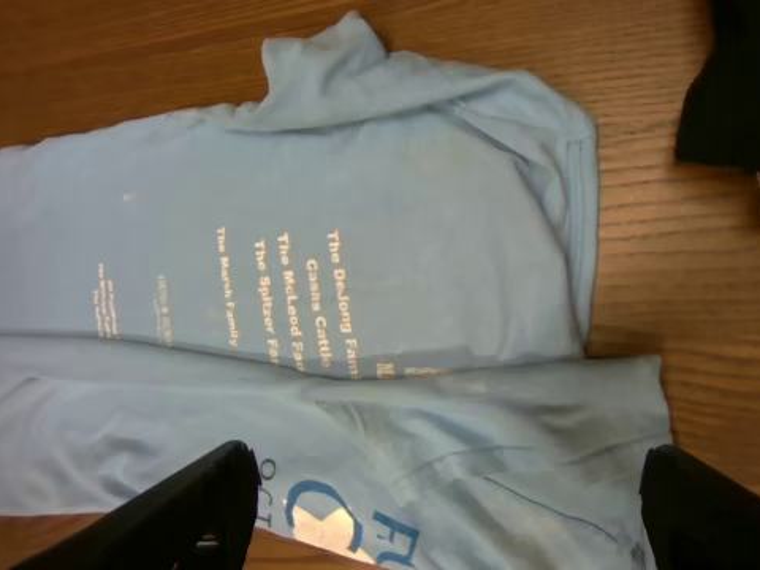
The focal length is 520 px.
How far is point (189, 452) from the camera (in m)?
0.39
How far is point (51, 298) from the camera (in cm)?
43.4
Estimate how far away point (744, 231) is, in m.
0.27
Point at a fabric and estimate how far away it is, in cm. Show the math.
Position in the image: (338, 230)
Opposite edges: (272, 40), (272, 361)
Size in pixels = 361 − 40 = 321 px
Actual size ≈ 21.6 cm
Depth = focal length × actual size / size in pixels = 520 × 21.6 / 321 = 35.0 cm
